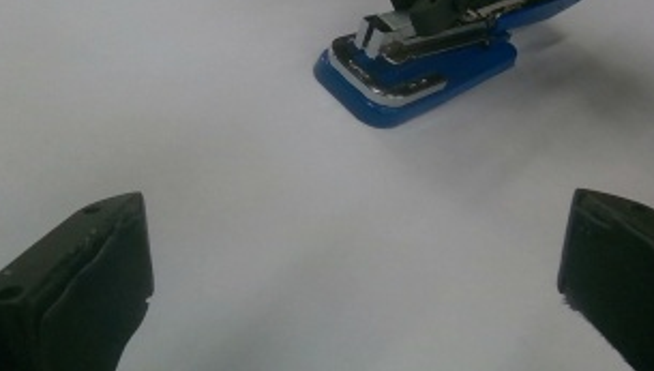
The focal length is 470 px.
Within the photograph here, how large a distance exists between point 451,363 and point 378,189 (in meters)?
0.077

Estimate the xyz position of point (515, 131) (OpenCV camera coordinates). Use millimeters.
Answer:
(103, -29, 259)

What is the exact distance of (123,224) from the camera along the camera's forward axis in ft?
0.266

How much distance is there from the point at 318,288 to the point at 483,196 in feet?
0.319

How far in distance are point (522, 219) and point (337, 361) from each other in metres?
0.114

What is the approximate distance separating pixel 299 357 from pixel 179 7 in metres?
0.205

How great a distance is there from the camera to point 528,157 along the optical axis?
0.810 ft

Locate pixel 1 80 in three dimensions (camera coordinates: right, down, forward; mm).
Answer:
(-142, -46, 195)

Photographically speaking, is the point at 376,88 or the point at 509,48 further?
the point at 509,48

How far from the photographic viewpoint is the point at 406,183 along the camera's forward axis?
214 mm

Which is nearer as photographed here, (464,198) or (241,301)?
(241,301)

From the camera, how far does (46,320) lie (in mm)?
61

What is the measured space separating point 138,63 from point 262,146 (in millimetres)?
78

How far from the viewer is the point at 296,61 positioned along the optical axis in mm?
254

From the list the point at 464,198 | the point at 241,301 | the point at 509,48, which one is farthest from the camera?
the point at 509,48

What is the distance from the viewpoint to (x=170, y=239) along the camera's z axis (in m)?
0.167

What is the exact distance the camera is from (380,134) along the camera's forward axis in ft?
0.757

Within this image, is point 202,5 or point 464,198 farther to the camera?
point 202,5

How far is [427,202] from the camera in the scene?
0.209 metres

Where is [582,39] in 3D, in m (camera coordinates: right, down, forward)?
(0.192, -0.110, 0.355)

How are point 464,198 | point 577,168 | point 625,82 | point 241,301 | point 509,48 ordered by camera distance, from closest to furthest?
point 241,301 < point 464,198 < point 577,168 < point 509,48 < point 625,82

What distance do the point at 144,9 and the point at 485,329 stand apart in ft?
0.762

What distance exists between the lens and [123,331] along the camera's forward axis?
8.0cm
